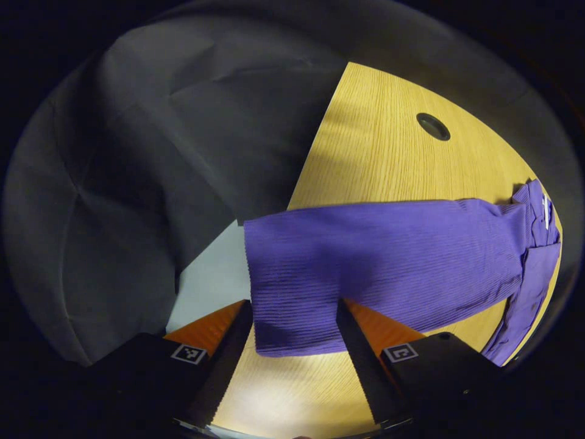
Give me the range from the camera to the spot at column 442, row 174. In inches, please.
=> 7.2
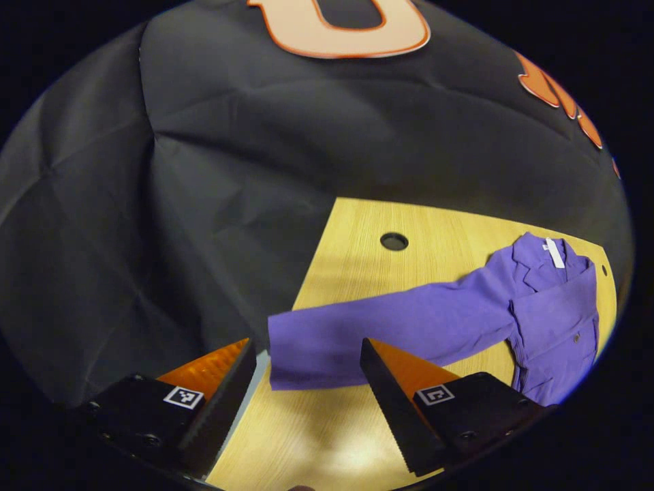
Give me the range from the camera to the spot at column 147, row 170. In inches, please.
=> 14.7
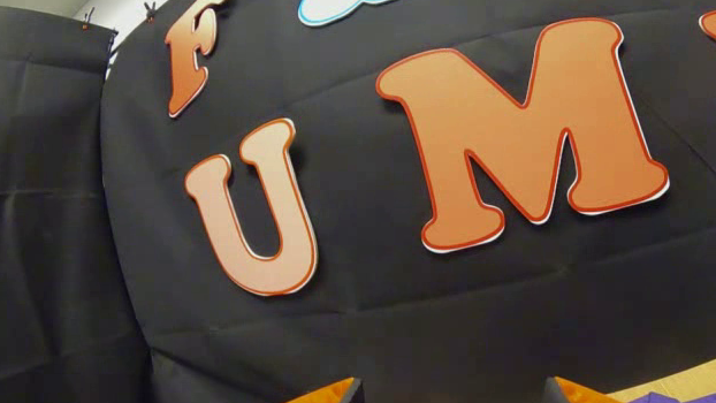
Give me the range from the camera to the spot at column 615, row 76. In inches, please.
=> 15.5
